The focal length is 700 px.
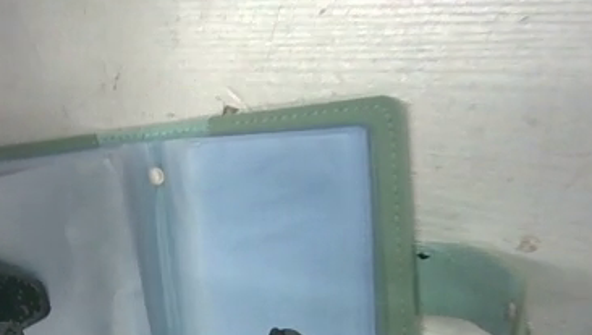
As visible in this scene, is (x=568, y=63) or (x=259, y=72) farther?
(x=259, y=72)

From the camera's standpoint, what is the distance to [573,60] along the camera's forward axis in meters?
0.198

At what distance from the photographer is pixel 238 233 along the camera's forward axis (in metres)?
0.223

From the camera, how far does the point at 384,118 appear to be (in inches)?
8.26

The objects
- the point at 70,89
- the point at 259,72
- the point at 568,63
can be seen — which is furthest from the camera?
the point at 70,89

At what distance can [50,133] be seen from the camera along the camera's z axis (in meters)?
0.246

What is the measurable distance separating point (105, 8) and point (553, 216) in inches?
5.92

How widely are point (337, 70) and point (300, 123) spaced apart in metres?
0.019

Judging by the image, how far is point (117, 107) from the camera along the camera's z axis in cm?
23.7

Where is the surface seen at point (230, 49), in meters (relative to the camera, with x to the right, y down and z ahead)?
(-0.021, -0.036, 0.224)

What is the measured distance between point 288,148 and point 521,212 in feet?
0.218

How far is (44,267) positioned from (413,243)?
128 millimetres

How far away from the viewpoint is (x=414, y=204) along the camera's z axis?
0.212 meters

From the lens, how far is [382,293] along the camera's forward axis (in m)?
0.212

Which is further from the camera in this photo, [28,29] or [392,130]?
[28,29]

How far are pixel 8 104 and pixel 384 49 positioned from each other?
13.6cm

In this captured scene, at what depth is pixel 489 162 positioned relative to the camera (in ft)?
0.674

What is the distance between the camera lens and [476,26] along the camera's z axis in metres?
0.203

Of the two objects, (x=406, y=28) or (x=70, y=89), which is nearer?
(x=406, y=28)

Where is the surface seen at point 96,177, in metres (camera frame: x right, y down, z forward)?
(-0.069, 0.003, 0.238)

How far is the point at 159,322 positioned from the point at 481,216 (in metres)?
0.108

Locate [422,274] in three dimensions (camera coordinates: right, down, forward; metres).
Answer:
(0.035, 0.031, 0.209)

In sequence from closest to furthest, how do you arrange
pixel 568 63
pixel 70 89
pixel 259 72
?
pixel 568 63, pixel 259 72, pixel 70 89
